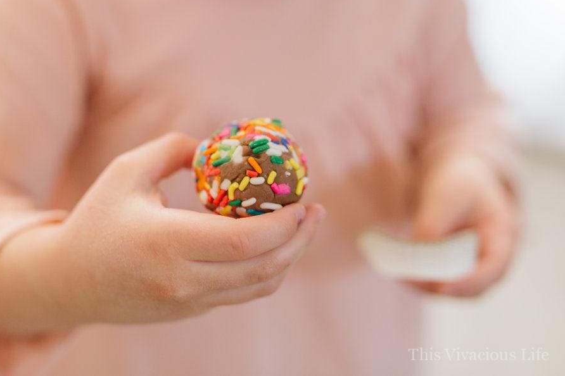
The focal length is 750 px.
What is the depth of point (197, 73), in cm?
36.7
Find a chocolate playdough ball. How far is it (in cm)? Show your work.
Pixel: (249, 168)
Endpoints: (195, 178), (305, 159)
Size in pixels = sqrt((305 - 195)**2 + (178 - 159)**2) = 112 px
Real size ~ 3.9 cm
Distance = focal length * real size / size in pixels = 750 * 3.9 / 112 = 26.1 cm
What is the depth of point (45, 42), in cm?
34.9
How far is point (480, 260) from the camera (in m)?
0.377
